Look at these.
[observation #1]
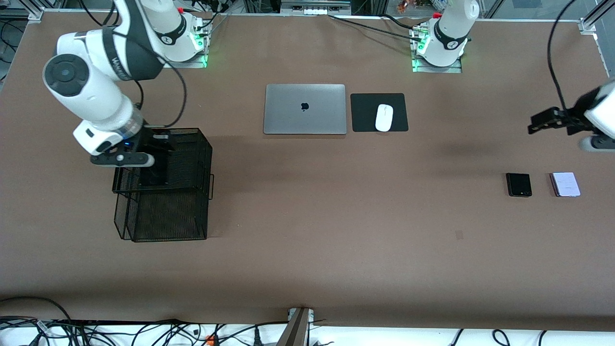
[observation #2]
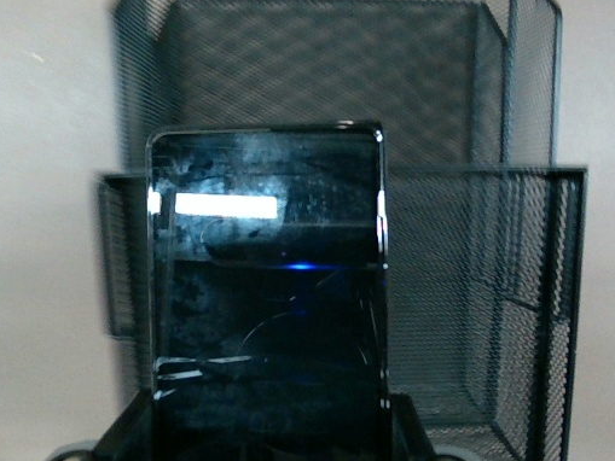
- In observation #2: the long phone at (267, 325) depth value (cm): 14.0
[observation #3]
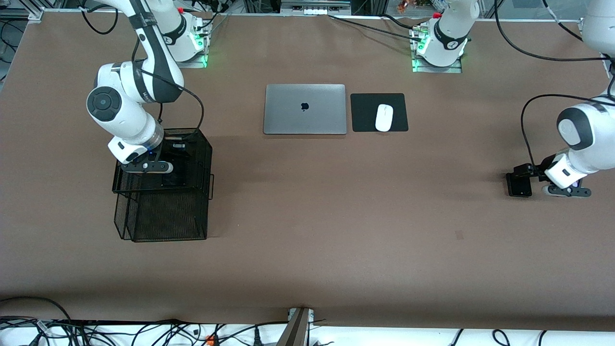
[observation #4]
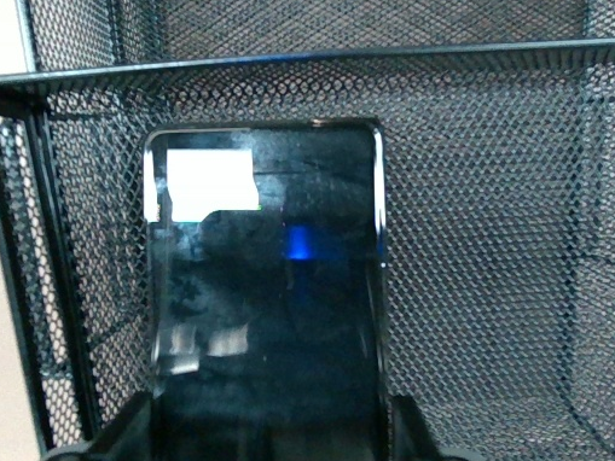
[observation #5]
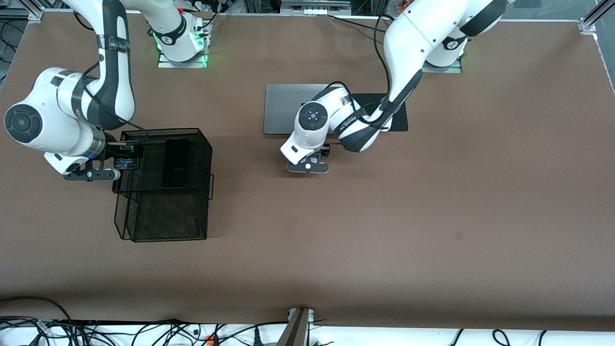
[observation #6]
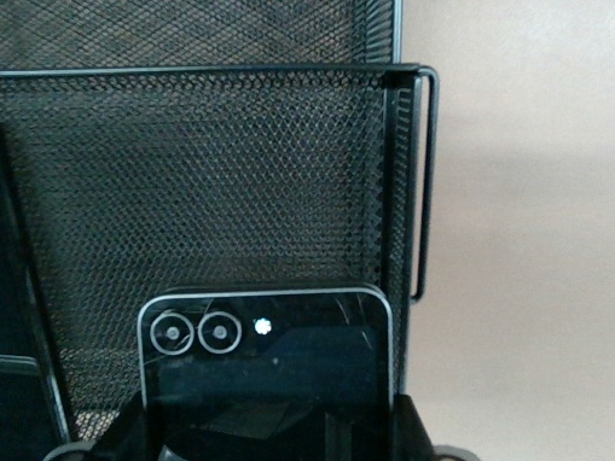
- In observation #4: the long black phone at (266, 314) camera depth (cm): 14.0
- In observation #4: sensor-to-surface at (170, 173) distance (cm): 13.4
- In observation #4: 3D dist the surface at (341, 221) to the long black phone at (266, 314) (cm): 3.6
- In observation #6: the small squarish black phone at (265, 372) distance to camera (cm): 14.2
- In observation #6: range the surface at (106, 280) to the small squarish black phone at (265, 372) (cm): 9.2
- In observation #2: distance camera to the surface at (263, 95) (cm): 37.3
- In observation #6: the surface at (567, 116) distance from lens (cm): 29.7
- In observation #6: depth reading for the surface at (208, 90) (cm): 16.0
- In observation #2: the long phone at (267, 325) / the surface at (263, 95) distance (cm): 27.0
